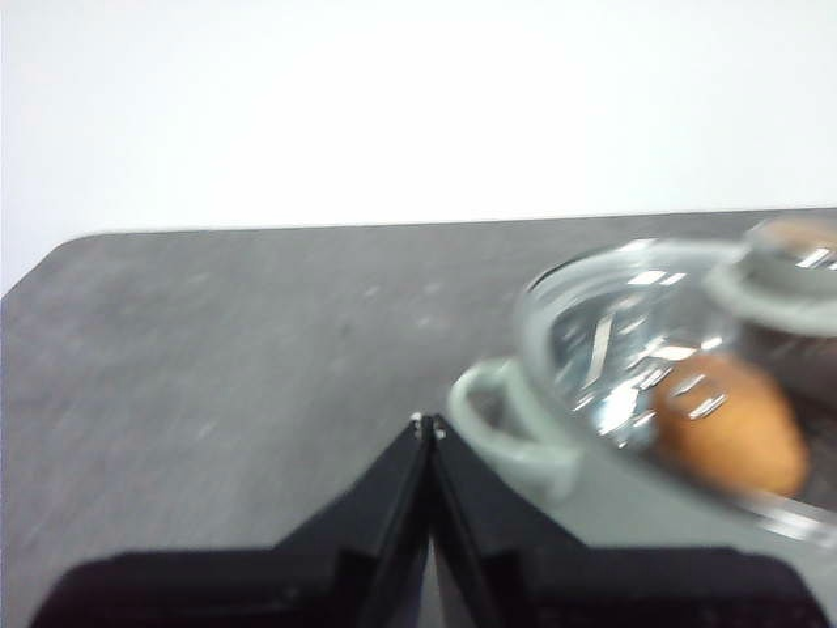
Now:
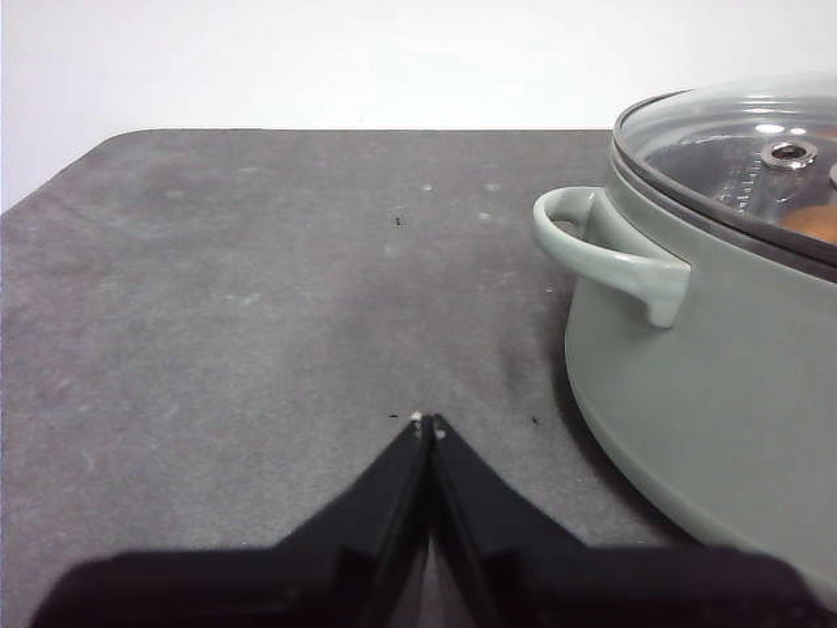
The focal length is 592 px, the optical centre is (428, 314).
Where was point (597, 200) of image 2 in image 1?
[507, 376]
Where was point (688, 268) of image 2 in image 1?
[576, 455]
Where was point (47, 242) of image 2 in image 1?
[6, 372]
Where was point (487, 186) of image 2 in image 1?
[426, 287]
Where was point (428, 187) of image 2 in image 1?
[371, 291]
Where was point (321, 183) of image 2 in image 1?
[270, 291]
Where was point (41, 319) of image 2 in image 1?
[6, 462]
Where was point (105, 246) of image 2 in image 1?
[63, 374]
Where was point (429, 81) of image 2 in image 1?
[370, 183]
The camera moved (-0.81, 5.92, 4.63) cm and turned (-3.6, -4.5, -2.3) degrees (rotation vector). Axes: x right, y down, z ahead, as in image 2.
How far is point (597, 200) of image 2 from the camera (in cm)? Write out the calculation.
Match in image 1: (507, 376)
Lens distortion: small
Without the rotation = (507, 376) rotated by (3.6, 4.5, 2.3) degrees = (553, 343)
Shift in y = 343 - 200 = 143 px
Pixels from centre = 343 - 314 = 29 px
Depth = (focal length * move down - pixels from centre * move ahead) / shift = (592 * 5.92 - 29 * 4.63) / 143 = (3504.64 - 134.27) / 143 = 3370.37 / 143 = 23.6 cm
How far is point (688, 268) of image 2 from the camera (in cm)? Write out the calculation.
Match in image 1: (576, 455)
Lens distortion: small
Without the rotation = (576, 455) rotated by (3.6, 4.5, 2.3) degrees = (619, 426)
Shift in y = 426 - 268 = 158 px
Pixels from centre = 426 - 314 = 112 px
Depth = (focal length * move down - pixels from centre * move ahead) / shift = (592 * 5.92 - 112 * 4.63) / 158 = (3504.64 - 518.56) / 158 = 2986.08 / 158 = 18.9 cm
